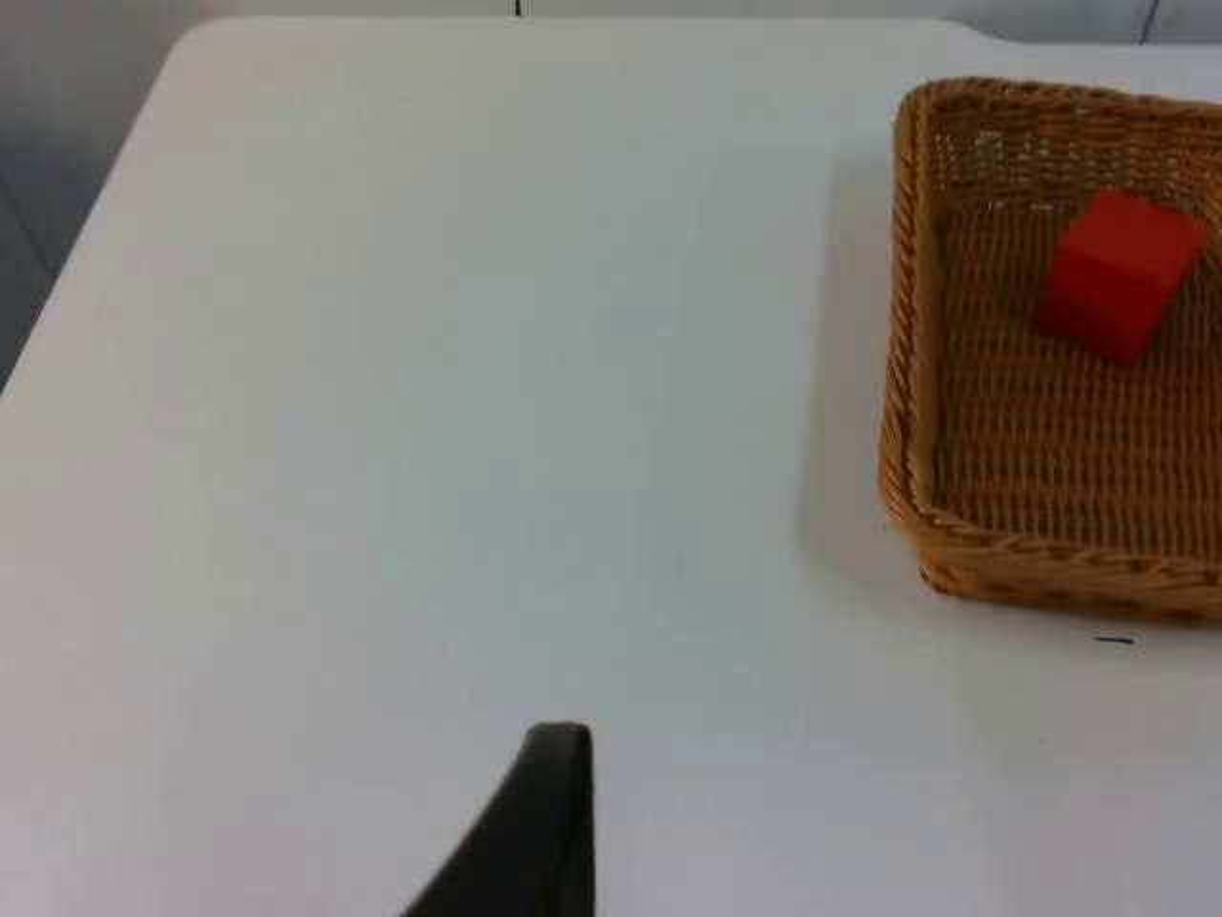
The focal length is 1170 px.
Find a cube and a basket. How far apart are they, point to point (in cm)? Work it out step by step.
Cube: pixel (1117, 274), depth ≈ 48.8 cm
Basket: pixel (898, 402), depth ≈ 44.4 cm
Difference in the image plane ≈ 11.5 cm
Depth difference = 48.8 − 44.4 = 4.4 cm
Distance = √(difference in the image plane² + depth difference²) = √(11.5² + 4.4²) = 12.3 cm
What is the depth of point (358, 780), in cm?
41.8
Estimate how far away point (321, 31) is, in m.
0.73
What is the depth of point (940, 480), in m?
0.48
